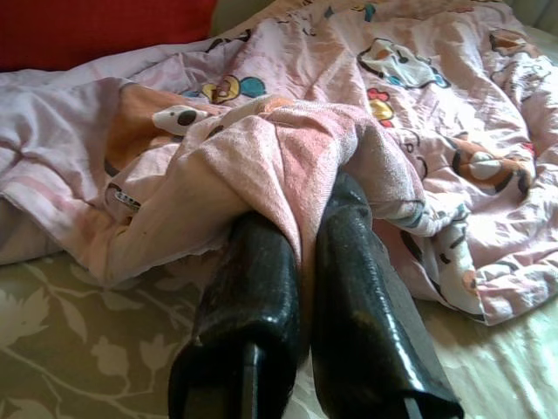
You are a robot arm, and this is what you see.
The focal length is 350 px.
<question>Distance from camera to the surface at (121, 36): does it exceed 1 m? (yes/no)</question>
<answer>No</answer>
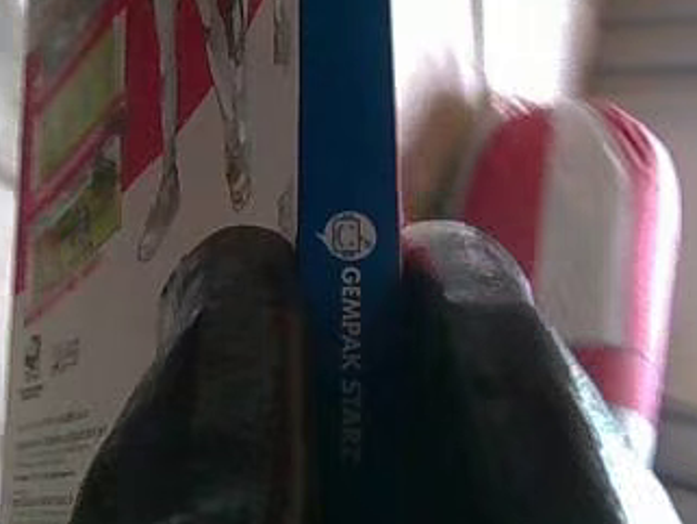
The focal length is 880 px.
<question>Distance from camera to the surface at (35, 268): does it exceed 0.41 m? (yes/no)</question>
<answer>No</answer>
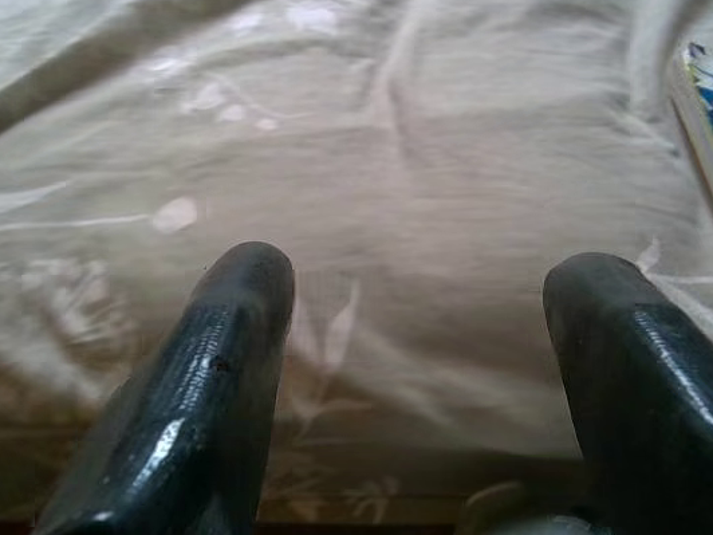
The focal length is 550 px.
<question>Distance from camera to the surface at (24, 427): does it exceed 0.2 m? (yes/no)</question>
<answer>Yes</answer>
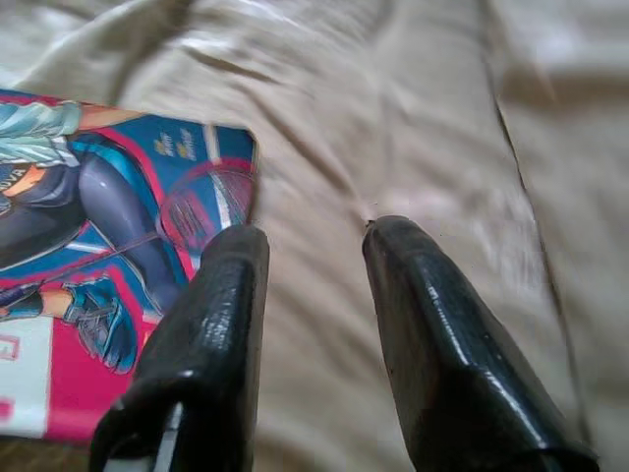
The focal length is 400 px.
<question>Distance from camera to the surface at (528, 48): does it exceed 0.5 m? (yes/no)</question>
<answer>No</answer>
